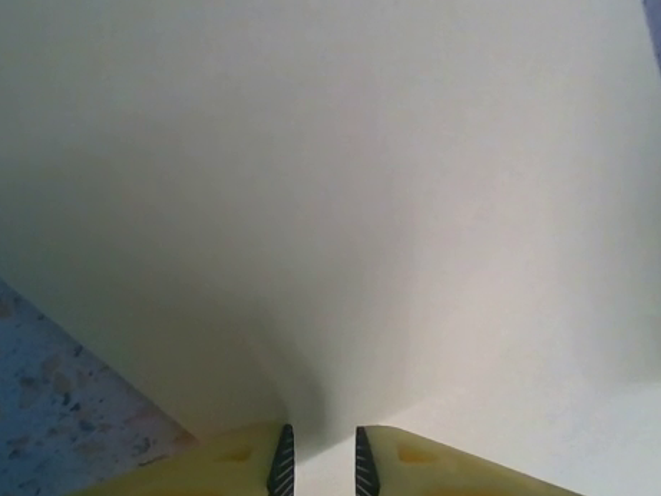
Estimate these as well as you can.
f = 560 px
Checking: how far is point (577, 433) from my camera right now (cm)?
That's 13.7 cm.
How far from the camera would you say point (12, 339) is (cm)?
It's about 7.3 cm away.
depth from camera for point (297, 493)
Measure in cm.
10.3 cm, roughly.
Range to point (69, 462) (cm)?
It's about 8.1 cm away.
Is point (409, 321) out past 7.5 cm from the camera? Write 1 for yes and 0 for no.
1
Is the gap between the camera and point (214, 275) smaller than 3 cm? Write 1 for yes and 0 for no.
0
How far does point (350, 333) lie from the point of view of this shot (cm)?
Point (350, 333) sits about 9.7 cm away.
